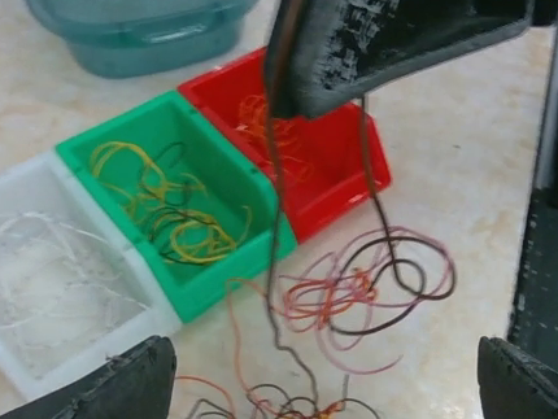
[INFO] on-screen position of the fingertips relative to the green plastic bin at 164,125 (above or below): below
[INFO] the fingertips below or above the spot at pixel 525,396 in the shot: above
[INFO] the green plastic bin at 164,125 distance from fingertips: 42.3 centimeters
